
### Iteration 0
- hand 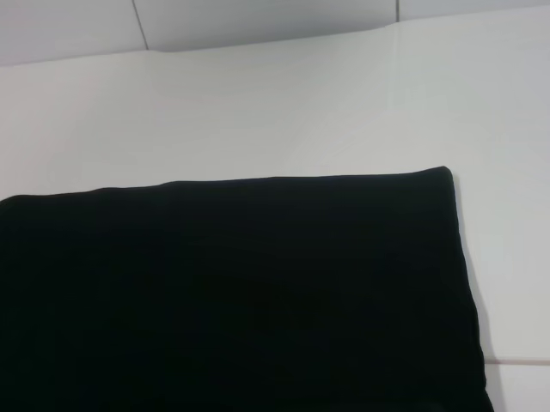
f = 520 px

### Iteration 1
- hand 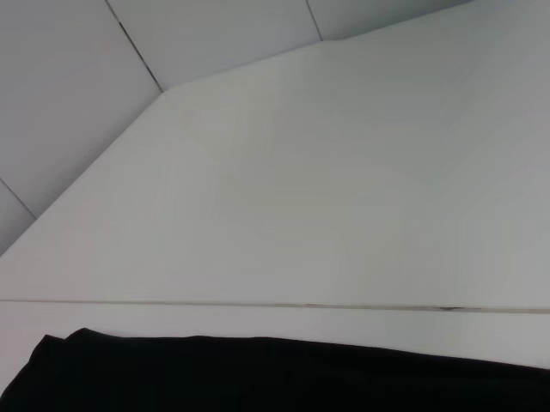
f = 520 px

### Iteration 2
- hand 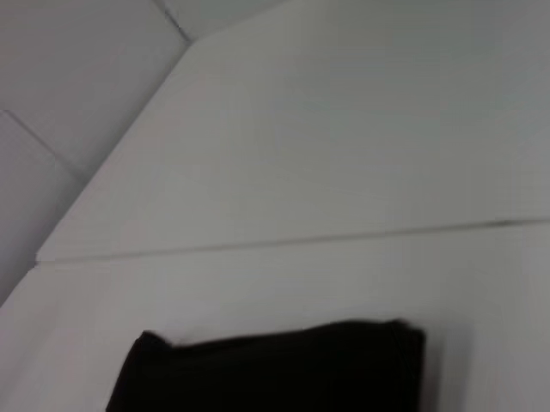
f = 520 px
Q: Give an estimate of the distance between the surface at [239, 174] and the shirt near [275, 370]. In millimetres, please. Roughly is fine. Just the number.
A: 298
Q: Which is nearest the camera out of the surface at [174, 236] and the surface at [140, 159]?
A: surface at [174, 236]
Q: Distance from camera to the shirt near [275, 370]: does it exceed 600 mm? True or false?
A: False
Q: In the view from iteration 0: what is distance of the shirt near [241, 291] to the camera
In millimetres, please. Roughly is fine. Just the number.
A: 362
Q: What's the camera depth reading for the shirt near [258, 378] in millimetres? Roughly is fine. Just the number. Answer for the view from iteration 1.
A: 388
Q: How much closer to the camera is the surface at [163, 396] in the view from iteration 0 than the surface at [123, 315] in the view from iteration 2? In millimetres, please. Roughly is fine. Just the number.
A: 247
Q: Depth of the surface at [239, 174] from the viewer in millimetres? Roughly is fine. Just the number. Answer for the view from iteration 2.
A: 618
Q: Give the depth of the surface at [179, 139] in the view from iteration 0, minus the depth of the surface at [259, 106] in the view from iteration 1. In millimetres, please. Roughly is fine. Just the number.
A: -245
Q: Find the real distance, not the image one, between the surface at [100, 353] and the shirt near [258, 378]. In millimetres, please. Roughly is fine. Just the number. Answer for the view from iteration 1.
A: 186
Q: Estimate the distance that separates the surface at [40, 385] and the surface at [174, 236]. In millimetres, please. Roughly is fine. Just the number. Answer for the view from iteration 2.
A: 207
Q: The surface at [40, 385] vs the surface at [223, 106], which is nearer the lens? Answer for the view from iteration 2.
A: surface at [40, 385]
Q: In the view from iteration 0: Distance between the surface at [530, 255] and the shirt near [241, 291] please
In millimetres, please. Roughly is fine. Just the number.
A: 196
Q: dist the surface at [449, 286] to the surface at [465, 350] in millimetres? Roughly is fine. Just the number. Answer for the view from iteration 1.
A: 57
